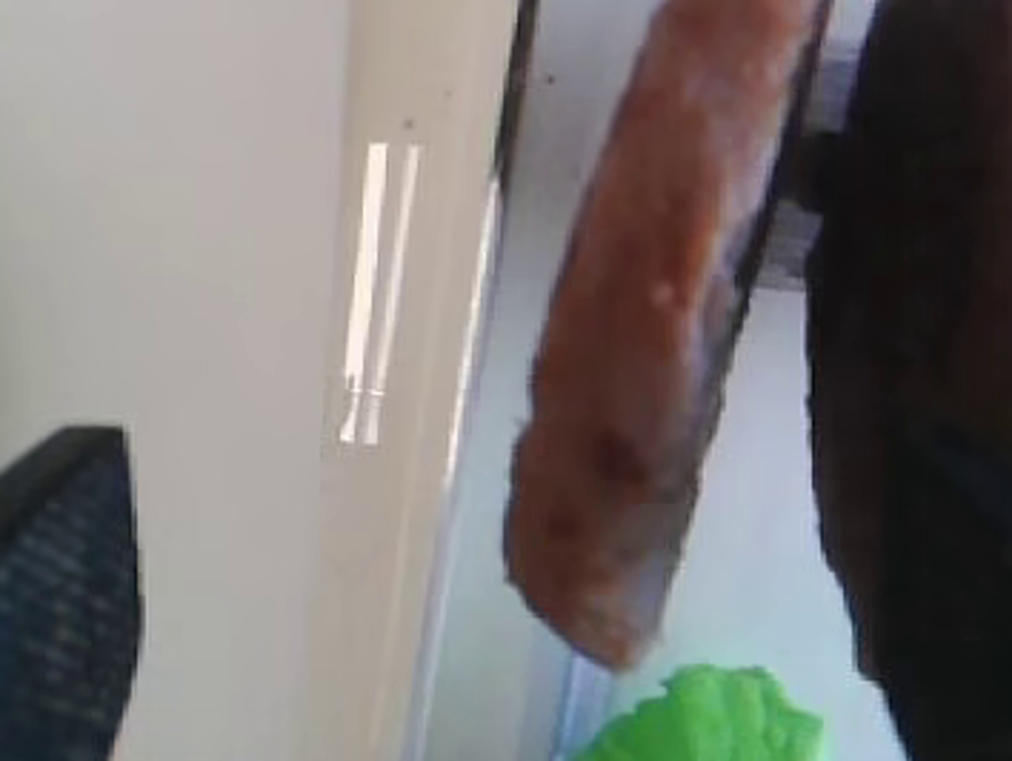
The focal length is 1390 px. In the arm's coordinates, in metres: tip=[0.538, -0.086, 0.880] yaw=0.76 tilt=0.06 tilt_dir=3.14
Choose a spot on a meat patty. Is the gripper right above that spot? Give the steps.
Meat patty: at (658, 273)
Where the gripper would land: (508, 484)
Offset right in the picture ≈ 0.011 m
Offset up in the picture ≈ 0.022 m
Picture right, in the arm's axes = (cos(yaw), sin(yaw)) = (cos(0.76), sin(0.76)) = (0.725, 0.689)
Picture up, in the arm's axes = (-sin(yaw), cos(yaw)) = (-0.689, 0.725)
Move = offset right × picture right + offset up × picture up = 0.011 × (0.725, 0.689) + 0.022 × (-0.689, 0.725) = (-0.007, 0.024) m
Target = tip + move = (0.538, -0.086) + (-0.007, 0.024) = (0.531, -0.062) m
Length of the move = √((-0.007)² + 0.024²) = 0.025 m
Lined up (within 0.02 m)? 0.025 ≥ 0.02, so no
